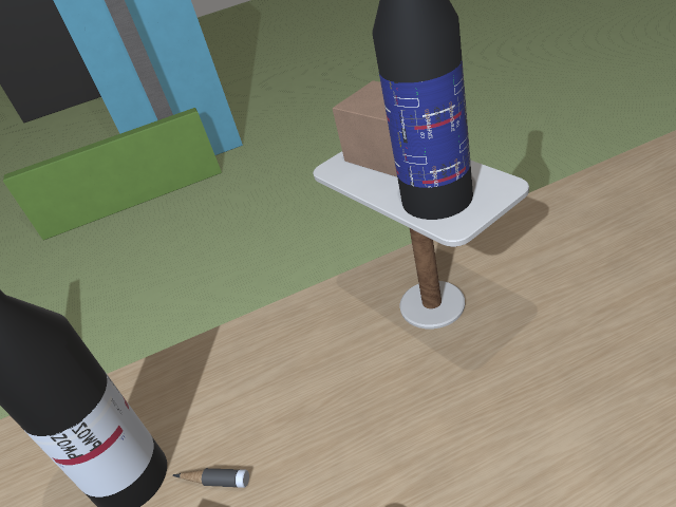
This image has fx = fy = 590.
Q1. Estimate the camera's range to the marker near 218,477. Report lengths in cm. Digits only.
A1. 64.8

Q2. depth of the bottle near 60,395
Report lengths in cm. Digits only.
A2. 54.5

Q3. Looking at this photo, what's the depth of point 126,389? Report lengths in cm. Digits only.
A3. 80.4

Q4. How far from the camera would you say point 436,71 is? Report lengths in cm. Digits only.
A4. 50.3

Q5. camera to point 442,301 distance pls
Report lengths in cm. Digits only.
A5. 79.1

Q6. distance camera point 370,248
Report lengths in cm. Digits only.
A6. 203.1

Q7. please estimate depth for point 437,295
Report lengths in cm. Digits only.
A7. 77.3

